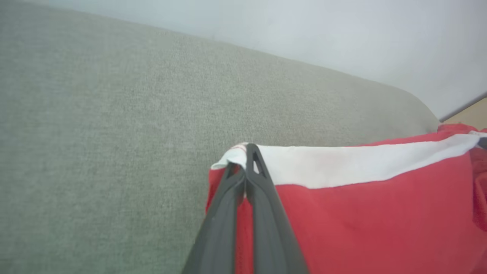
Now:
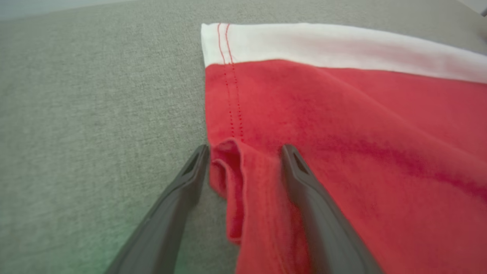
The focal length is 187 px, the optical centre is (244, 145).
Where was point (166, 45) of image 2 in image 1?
[246, 88]
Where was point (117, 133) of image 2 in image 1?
[223, 123]
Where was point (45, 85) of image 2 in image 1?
[184, 87]
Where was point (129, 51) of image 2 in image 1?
[227, 85]
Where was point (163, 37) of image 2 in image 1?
[244, 84]
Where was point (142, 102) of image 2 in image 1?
[235, 113]
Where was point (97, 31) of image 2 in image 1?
[210, 68]
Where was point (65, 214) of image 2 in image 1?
[198, 150]
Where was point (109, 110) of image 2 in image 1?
[219, 111]
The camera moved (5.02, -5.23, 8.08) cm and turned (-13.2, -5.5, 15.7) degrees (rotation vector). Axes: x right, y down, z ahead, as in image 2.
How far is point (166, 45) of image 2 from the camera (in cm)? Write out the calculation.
Match in image 1: (246, 88)
Lens distortion: small
Without the rotation = (246, 88) rotated by (13.2, 5.5, -15.7) degrees = (241, 36)
Parallax in x = 241 − 166 = 75 px
Pixels from centre = 241 − 244 = -3 px
Depth = (focal length × move right − pixels from centre × move ahead) ÷ parallax = (187 × 5.02 − (-3) × 8.08) ÷ 75 = (938.74 − (-24.24)) ÷ 75 = 962.98 ÷ 75 = 12.8 cm
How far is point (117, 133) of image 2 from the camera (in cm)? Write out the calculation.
Match in image 1: (223, 123)
Lens distortion: small
Without the rotation = (223, 123) rotated by (13.2, 5.5, -15.7) degrees = (229, 83)
Parallax in x = 229 − 117 = 112 px
Pixels from centre = 229 − 244 = -15 px
Depth = (focal length × move right − pixels from centre × move ahead) ÷ parallax = (187 × 5.02 − (-15) × 8.08) ÷ 112 = (938.74 − (-121.2)) ÷ 112 = 1059.94 ÷ 112 = 9.5 cm
